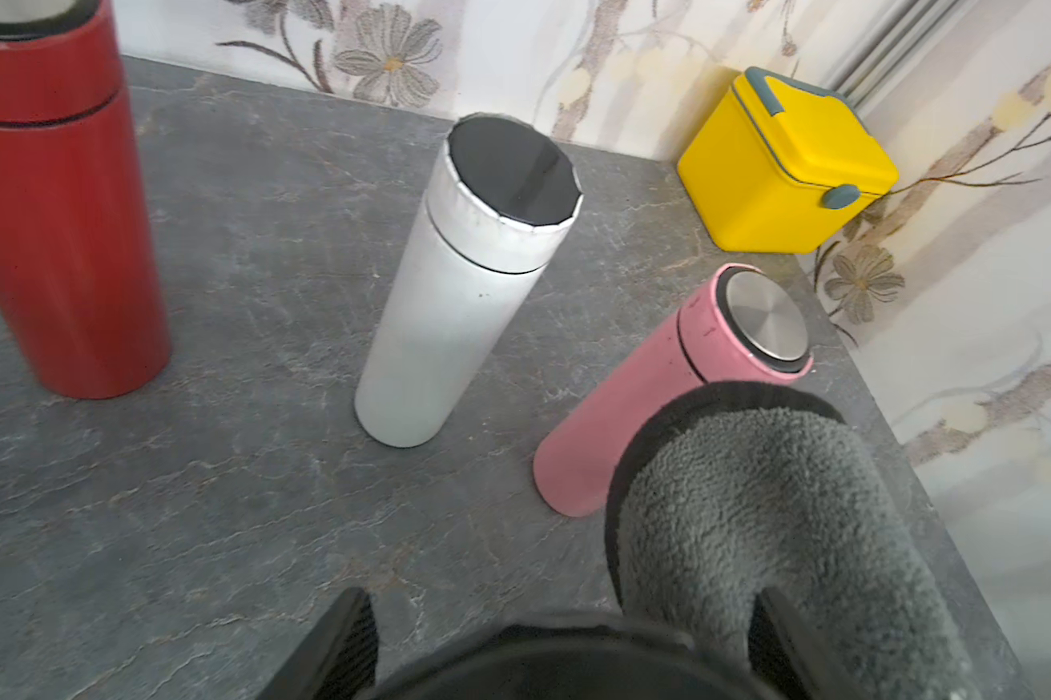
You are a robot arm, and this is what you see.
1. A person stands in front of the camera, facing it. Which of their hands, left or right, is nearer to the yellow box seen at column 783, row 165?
left
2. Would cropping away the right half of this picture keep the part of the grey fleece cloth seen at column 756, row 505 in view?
no
